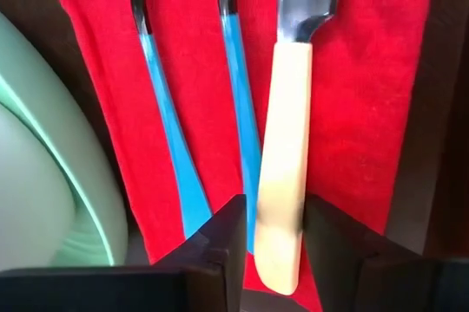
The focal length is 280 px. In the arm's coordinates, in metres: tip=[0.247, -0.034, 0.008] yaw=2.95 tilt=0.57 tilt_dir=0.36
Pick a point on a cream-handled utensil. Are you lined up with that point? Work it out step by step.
Cream-handled utensil: at (281, 156)
Where the gripper would land: (273, 204)
Error right in the picture ≈ 0.001 m
Error up in the picture ≈ 0.022 m
Picture right, in the arm's axes = (cos(yaw), sin(yaw)) = (cos(2.95), sin(2.95)) = (-0.982, 0.190)
Picture up, in the arm's axes = (-sin(yaw), cos(yaw)) = (-0.190, -0.982)
Move = error right × picture right + error up × picture up = 0.001 × (-0.982, 0.190) + 0.022 × (-0.190, -0.982) = (-0.005, -0.021) m
Target = tip + move = (0.247, -0.034) + (-0.005, -0.021) = (0.242, -0.055) m
Distance to move = √((-0.005)² + (-0.021)²) = 0.022 m
Lined up (within 0.02 m)? 0.022 ≥ 0.02, so no
